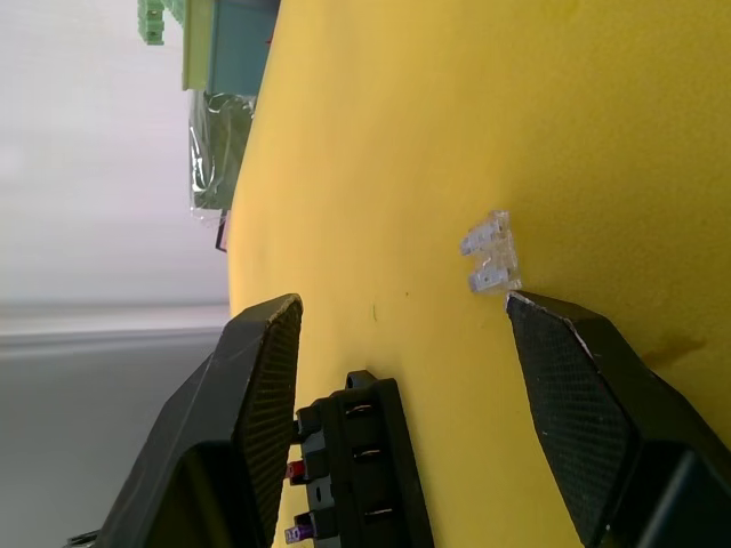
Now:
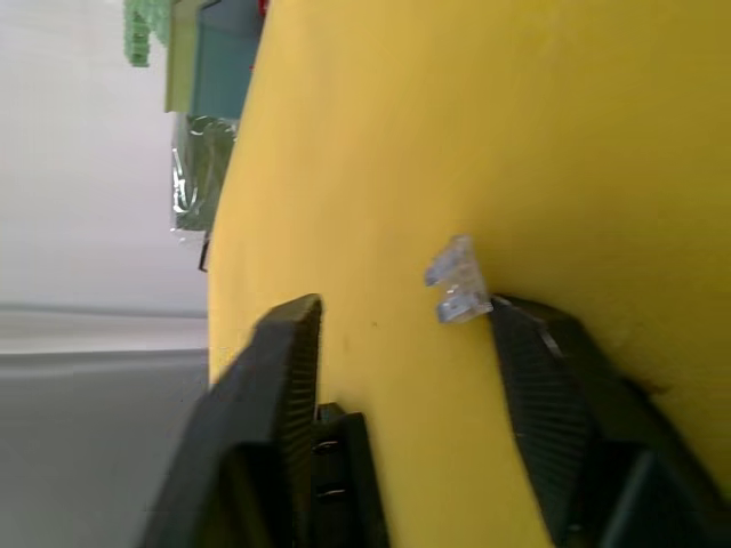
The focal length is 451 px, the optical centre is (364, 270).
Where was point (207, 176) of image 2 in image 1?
[224, 154]
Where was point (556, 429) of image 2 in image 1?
on the gripper
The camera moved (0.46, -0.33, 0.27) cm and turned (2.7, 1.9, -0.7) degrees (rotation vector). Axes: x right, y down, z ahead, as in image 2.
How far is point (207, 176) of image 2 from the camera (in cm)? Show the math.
Match in image 1: (224, 154)
Lens distortion: small
Without the rotation = (224, 154) rotated by (-2.7, -1.9, 0.7) degrees = (210, 173)
Parallax in x = 210 − 207 = 3 px, too small to triangulate
Depth by eye ≈ 59.0 cm
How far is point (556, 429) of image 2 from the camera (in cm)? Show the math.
Match in image 1: it moves with the camera, so can't triangulate
Depth by eye ≈ 6.7 cm
